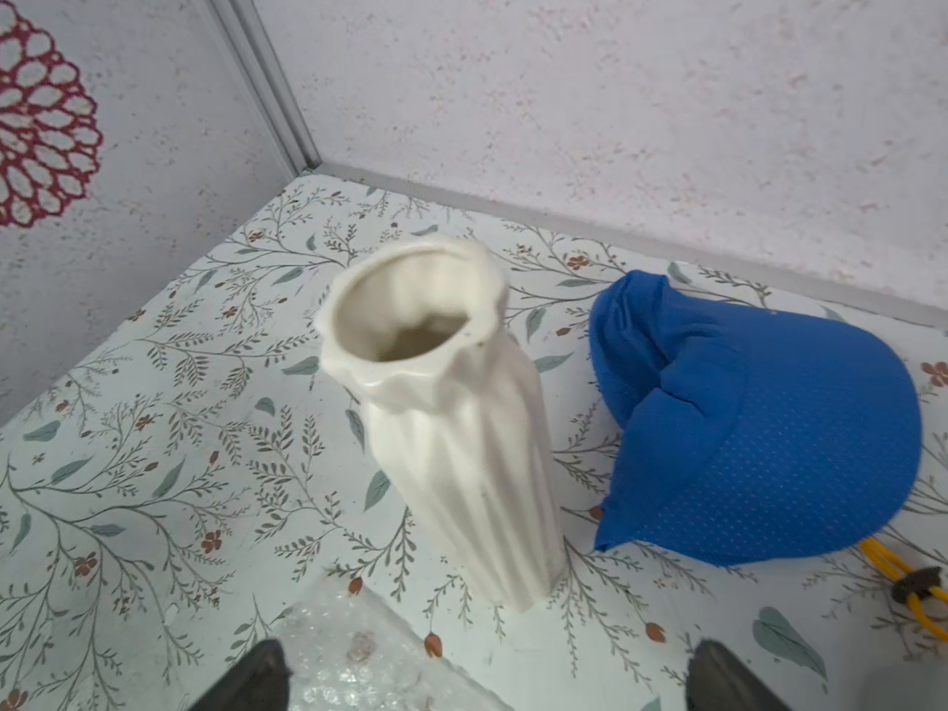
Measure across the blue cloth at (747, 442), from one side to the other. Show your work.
Actual span ≈ 14.0 cm
Edge pixels: (732, 564), (765, 309)
Span in the image = √((765 − 732)² + (564 − 309)²) = 257 px
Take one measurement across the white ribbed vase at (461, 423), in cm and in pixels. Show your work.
Actual span ≈ 5.4 cm
Edge pixels: (384, 470), (538, 377)
Span in the image = √((538 − 384)² + (470 − 377)²) = 180 px
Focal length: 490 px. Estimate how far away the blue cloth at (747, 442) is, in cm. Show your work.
Distance = focal length × actual span / span in the image = 490 × 14.0 / 257 = 26.7 cm
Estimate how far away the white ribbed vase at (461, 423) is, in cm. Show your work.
Distance = focal length × actual span / span in the image = 490 × 5.4 / 180 = 14.7 cm
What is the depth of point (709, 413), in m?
0.25
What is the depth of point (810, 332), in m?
0.28
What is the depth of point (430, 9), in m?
0.40
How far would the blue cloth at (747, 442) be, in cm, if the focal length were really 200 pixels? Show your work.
Distance = focal length × actual span / span in the image = 200 × 14.0 / 257 = 10.9 cm
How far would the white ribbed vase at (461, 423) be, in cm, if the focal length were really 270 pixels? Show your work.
Distance = focal length × actual span / span in the image = 270 × 5.4 / 180 = 8.1 cm
